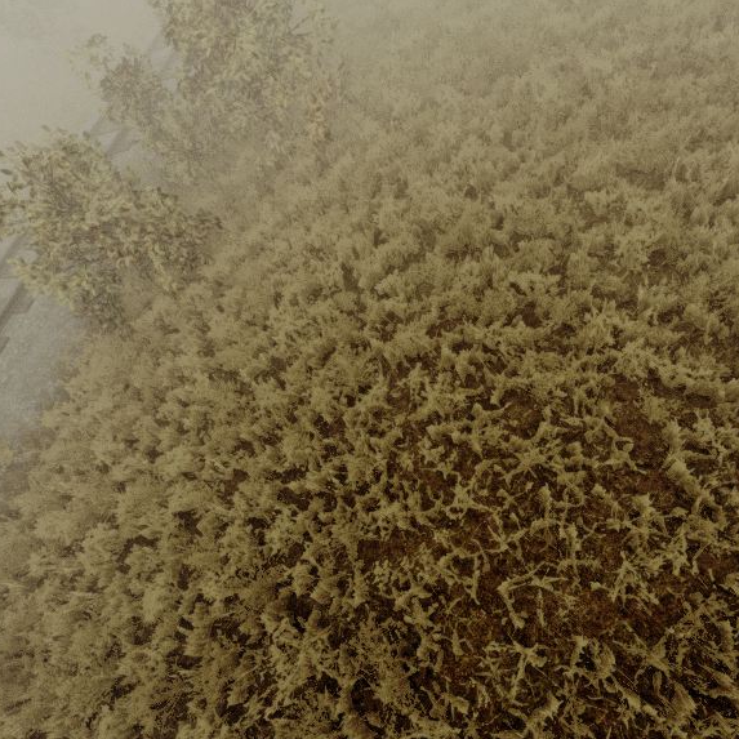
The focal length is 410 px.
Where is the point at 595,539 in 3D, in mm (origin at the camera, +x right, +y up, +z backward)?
(2474, -1860, -4466)

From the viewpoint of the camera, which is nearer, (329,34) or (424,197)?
(424,197)

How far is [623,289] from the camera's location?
17.8ft

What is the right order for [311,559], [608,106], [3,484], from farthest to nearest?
[3,484]
[608,106]
[311,559]

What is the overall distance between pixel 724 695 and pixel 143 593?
274 inches

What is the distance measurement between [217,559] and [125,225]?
6.21m

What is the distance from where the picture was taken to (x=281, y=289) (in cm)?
750

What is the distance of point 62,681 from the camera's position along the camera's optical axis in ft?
18.7

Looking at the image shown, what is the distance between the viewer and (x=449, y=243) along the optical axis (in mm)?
6189

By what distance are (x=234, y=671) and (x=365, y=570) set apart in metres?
1.93

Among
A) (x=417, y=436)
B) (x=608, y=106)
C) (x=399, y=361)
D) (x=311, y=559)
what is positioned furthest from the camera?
(x=608, y=106)

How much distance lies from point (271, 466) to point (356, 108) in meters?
8.09

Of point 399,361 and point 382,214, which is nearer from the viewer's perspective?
point 399,361

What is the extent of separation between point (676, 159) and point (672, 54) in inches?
88.2

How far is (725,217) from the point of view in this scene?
17.7 feet

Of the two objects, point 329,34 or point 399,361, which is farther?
point 329,34

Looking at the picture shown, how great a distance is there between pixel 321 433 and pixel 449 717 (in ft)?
11.9

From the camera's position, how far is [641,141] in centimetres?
607

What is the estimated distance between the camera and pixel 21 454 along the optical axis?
8.00 metres

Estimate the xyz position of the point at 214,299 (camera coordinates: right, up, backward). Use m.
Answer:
(-2.96, 1.34, -7.99)

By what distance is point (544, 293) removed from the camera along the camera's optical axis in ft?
19.5

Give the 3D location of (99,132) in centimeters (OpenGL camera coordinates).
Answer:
(-803, 709, -1248)

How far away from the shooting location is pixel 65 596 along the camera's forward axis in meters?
6.45
